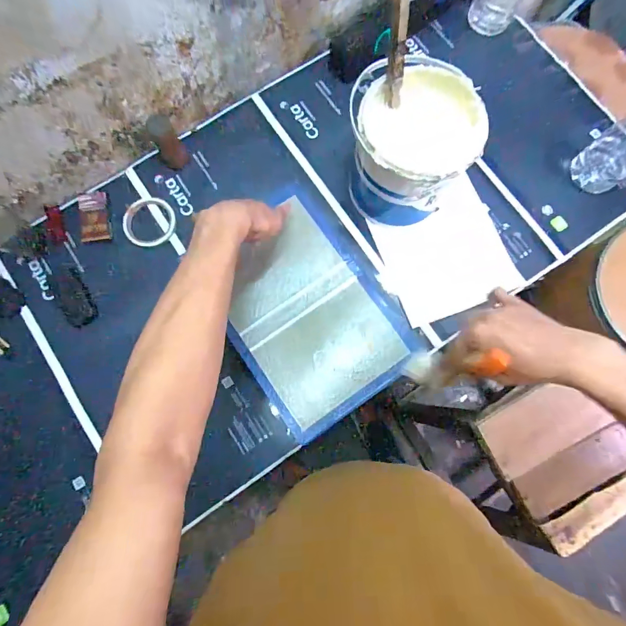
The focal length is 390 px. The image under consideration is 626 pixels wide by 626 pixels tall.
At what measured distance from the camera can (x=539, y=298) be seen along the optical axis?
1.09 metres

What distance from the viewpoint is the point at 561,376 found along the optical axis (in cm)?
35.2

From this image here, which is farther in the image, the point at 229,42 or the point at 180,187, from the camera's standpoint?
the point at 180,187

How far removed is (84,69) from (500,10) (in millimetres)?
830

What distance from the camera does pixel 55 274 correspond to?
0.73 meters

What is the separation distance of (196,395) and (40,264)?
62.4 cm

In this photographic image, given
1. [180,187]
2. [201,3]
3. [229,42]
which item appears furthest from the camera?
[180,187]

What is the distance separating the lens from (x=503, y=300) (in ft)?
1.40

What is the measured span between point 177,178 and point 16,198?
284 millimetres

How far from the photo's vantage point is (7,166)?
2.106 ft

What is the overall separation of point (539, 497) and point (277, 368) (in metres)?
0.74

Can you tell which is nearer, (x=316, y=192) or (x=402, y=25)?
(x=402, y=25)

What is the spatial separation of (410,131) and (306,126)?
11.08 inches

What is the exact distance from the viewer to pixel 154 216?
0.75 meters

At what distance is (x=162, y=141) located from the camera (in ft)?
2.48

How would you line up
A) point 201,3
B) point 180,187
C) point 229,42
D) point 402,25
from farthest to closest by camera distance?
point 180,187 → point 229,42 → point 201,3 → point 402,25

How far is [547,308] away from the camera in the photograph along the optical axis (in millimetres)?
1077

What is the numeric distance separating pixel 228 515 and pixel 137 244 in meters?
0.50

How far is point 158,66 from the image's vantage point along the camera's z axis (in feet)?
2.15

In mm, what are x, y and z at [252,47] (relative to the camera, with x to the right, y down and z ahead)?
(-109, -475, 698)

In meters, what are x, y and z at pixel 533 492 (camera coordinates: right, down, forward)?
(0.501, 0.408, 0.887)

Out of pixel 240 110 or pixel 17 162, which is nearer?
pixel 17 162

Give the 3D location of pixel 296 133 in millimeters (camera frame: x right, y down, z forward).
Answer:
(-33, -367, 794)
